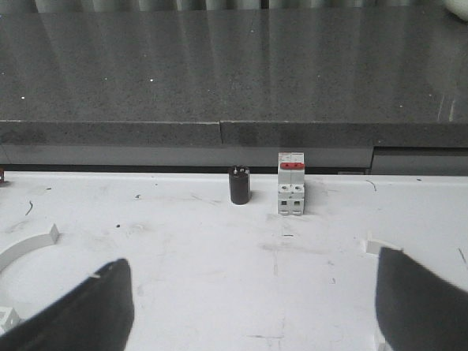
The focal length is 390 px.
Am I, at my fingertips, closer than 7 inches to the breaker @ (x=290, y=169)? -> Nope.
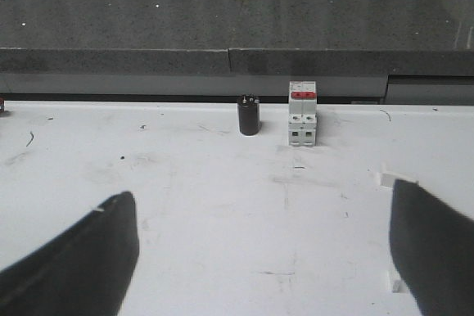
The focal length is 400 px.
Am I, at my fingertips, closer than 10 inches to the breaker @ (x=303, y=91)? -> Nope.
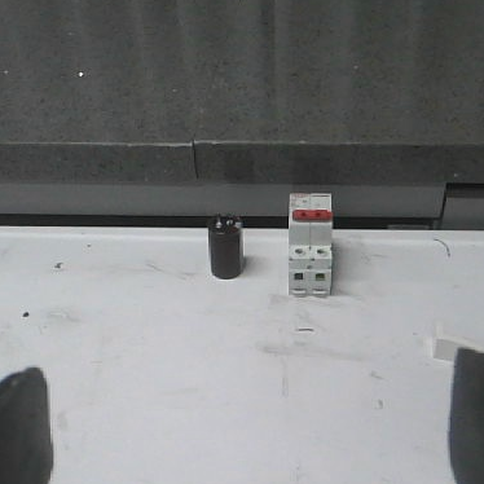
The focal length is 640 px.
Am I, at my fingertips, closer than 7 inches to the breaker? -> Nope.
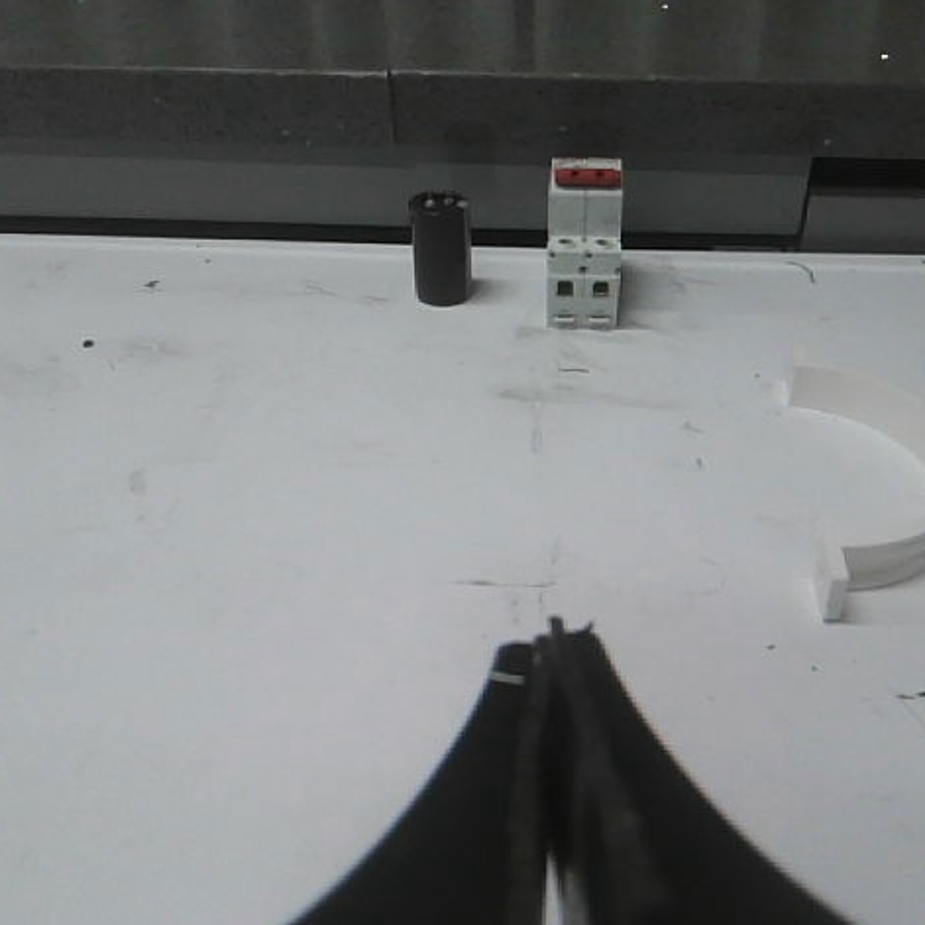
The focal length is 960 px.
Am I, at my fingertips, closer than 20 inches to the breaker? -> Yep.
